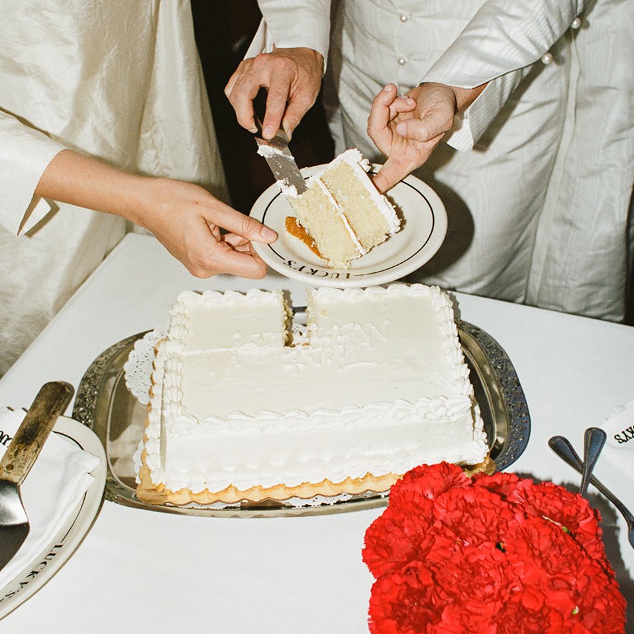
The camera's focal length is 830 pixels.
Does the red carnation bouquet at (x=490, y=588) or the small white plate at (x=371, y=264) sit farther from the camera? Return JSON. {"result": "small white plate"}
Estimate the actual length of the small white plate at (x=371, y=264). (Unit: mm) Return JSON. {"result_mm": 228}
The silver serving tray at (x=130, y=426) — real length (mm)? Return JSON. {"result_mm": 526}
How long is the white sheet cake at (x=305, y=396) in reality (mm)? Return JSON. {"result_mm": 355}
